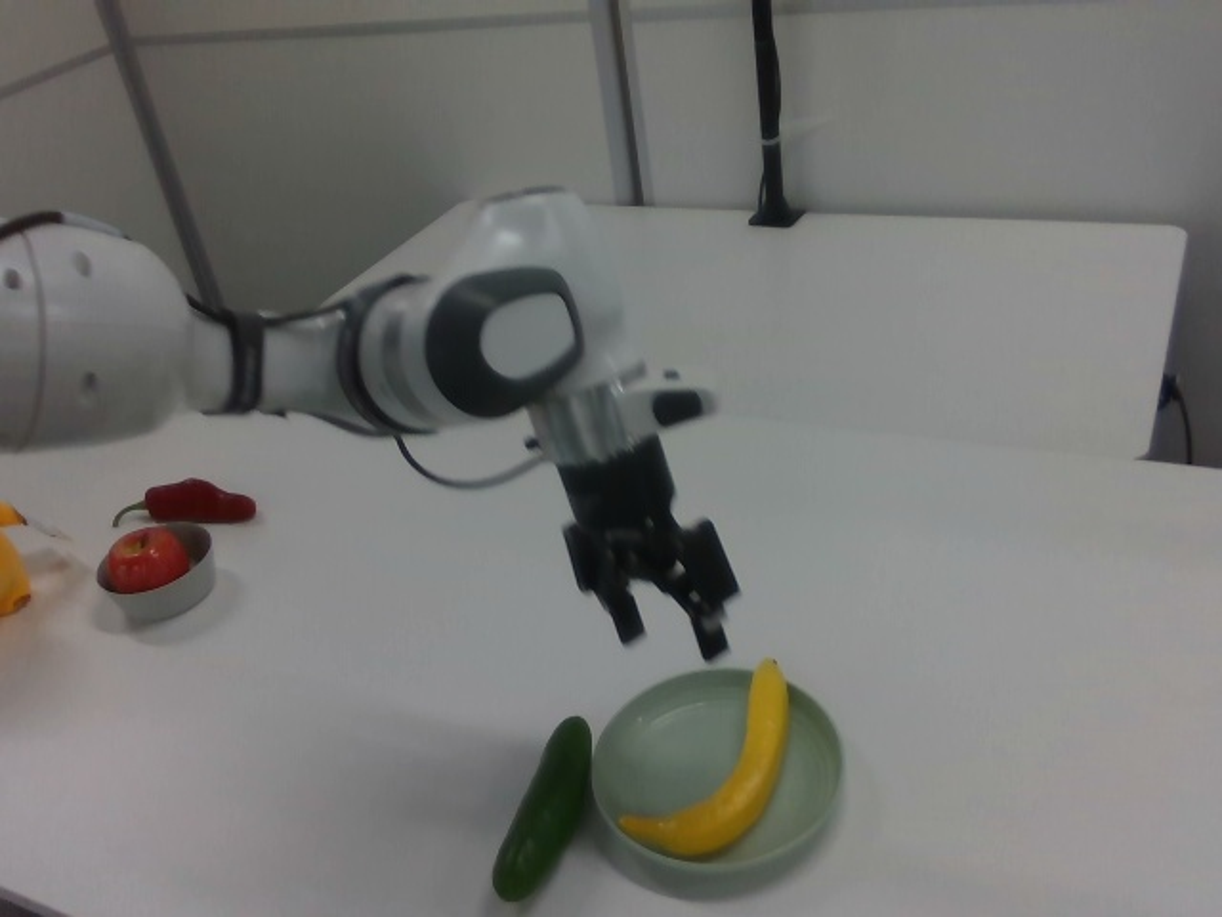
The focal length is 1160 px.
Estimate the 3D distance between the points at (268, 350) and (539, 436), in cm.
18.3
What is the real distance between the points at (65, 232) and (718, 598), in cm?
44.8
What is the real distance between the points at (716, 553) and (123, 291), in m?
0.406
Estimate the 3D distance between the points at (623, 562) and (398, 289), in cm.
25.5
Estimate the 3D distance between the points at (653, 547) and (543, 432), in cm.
10.9
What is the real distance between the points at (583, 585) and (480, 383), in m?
0.253
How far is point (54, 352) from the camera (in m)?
0.504
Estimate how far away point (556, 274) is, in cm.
72.3
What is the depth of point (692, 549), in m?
0.761
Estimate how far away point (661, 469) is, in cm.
79.1
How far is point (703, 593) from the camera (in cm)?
76.9
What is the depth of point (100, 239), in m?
0.538
